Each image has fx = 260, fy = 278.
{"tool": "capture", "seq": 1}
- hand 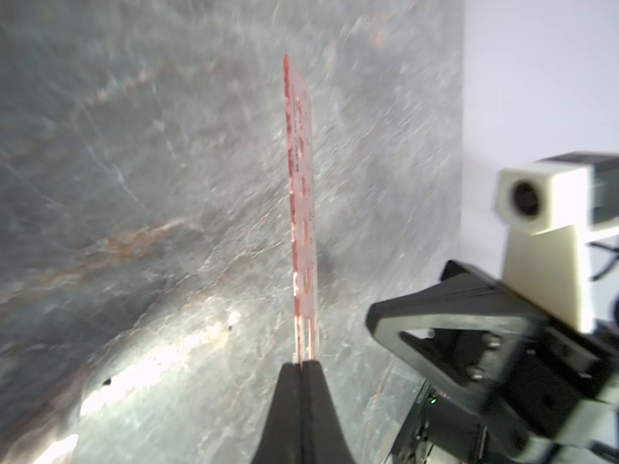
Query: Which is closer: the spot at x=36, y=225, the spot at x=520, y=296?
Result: the spot at x=36, y=225
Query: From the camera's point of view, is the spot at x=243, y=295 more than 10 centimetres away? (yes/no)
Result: yes
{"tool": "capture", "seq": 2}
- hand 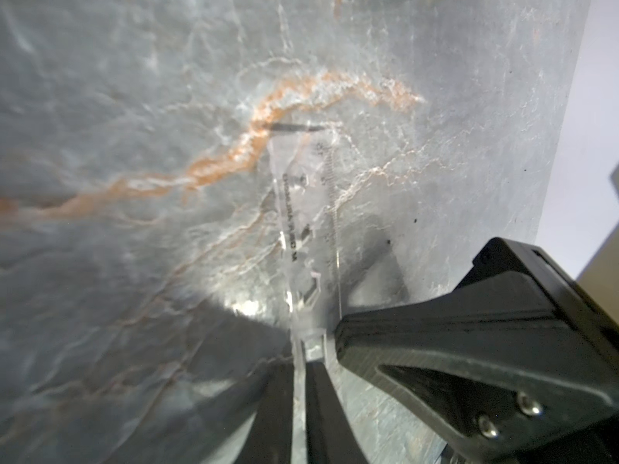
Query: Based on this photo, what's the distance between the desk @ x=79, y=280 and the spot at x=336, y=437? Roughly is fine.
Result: 7 centimetres
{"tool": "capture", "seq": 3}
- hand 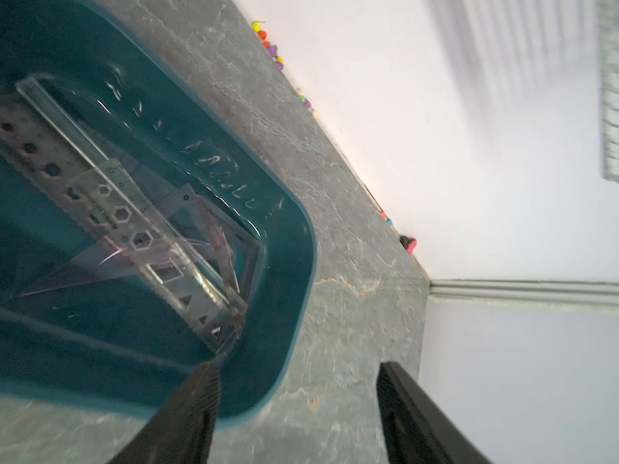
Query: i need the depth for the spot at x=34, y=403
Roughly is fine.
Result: 14 centimetres
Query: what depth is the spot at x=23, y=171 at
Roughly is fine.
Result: 14 centimetres
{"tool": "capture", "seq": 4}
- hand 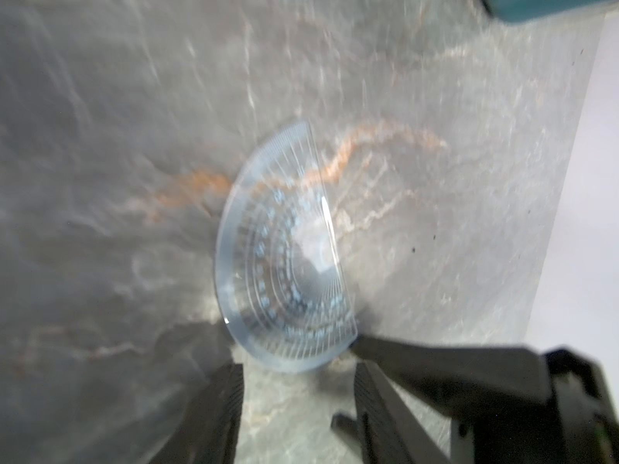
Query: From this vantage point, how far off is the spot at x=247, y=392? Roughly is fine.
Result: 10 centimetres
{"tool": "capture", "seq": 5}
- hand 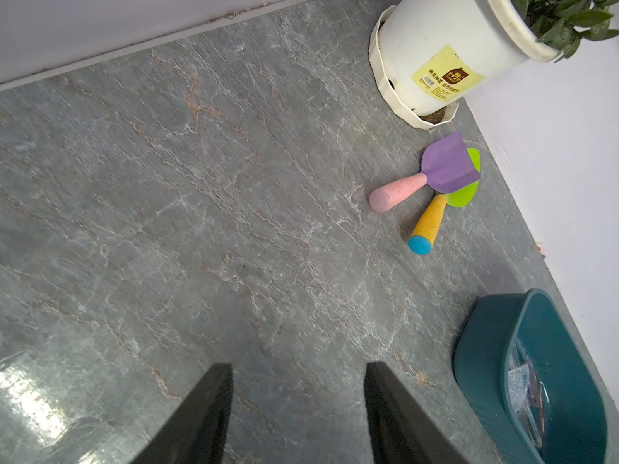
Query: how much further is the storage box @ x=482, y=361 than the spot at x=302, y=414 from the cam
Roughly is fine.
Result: 8 centimetres
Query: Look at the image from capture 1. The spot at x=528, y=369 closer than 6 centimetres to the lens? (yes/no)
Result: no
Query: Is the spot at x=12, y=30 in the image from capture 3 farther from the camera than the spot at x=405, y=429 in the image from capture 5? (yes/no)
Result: yes
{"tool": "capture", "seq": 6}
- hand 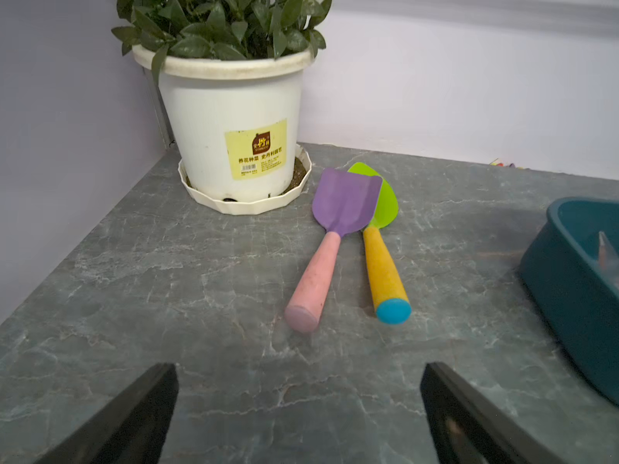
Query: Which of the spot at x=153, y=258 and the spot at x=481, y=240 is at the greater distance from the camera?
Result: the spot at x=481, y=240
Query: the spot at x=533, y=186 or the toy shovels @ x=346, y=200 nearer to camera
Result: the toy shovels @ x=346, y=200
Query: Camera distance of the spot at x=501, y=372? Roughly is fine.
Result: 20 centimetres
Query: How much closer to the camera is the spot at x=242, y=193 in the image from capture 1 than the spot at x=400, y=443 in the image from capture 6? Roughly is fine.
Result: 3 centimetres
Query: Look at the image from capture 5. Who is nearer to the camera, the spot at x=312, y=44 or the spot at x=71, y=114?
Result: the spot at x=71, y=114
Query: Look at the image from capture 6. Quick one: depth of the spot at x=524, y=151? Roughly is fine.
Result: 44 centimetres
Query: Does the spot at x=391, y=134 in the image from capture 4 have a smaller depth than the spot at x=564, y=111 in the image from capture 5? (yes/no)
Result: yes
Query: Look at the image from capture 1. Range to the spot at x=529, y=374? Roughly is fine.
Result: 13 centimetres
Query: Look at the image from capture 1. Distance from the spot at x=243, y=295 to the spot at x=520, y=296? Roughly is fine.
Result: 16 centimetres
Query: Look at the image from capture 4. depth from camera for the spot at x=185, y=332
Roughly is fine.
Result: 8 centimetres
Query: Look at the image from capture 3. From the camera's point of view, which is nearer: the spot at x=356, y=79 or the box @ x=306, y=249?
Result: the box @ x=306, y=249
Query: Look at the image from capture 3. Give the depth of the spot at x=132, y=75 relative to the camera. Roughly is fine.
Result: 15 centimetres
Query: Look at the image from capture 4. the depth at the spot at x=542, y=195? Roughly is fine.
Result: 40 centimetres
